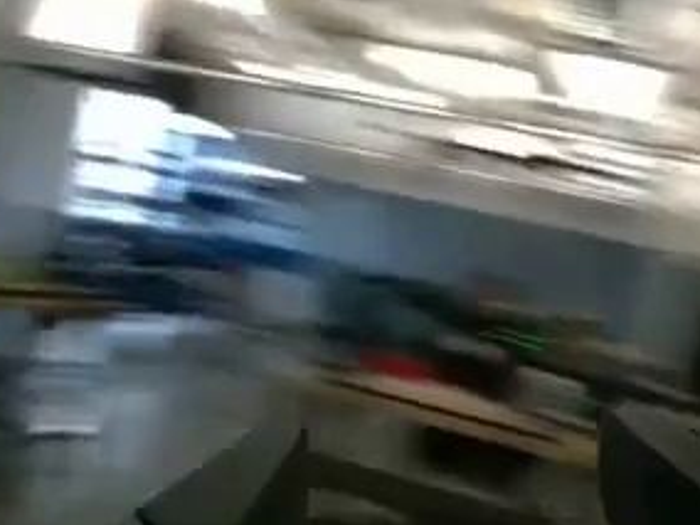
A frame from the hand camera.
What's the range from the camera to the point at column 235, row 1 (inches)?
The camera is 155.9 in from the point at column 235, row 1.
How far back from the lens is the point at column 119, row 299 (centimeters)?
I'd estimate 377.2 cm.
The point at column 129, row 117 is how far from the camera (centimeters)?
About 400.8 cm from the camera.
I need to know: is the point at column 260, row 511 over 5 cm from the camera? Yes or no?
yes
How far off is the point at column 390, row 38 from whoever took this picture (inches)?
149.4 in from the camera.
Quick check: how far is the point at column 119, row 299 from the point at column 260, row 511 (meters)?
Best guess: 3.843 m.
